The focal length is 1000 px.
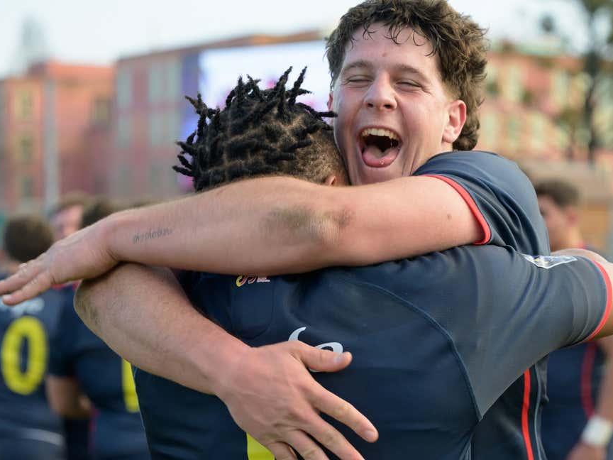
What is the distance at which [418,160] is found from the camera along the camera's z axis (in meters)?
2.40

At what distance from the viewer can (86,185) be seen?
57.8 meters

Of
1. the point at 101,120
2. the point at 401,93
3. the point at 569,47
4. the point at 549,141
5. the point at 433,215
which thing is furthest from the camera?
the point at 101,120

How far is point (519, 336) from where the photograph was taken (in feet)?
6.35

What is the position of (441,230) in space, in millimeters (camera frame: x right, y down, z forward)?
(260, 1, 1909)

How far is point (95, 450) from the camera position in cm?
540

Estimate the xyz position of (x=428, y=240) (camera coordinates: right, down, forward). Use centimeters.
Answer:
(23, 2, 190)

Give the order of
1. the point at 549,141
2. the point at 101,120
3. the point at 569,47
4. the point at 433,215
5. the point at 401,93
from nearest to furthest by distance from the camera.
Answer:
the point at 433,215
the point at 401,93
the point at 569,47
the point at 549,141
the point at 101,120

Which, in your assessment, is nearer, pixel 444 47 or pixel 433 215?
pixel 433 215

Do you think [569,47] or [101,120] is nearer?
[569,47]

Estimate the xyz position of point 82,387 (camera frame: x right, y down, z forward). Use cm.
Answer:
(-121, 85, 545)

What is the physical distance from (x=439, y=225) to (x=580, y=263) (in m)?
0.39

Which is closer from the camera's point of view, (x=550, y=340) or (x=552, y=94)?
(x=550, y=340)

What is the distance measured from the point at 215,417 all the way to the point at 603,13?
2736 cm

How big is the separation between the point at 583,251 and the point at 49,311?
414 centimetres

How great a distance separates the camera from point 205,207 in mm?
1933

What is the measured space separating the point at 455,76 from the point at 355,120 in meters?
0.28

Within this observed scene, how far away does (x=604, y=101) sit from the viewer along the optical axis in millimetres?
30266

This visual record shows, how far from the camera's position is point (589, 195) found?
69.7 ft

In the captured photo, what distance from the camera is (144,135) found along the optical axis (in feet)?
166

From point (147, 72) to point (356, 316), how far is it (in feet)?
160

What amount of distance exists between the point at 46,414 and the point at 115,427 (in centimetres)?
74

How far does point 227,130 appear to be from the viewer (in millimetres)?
2066
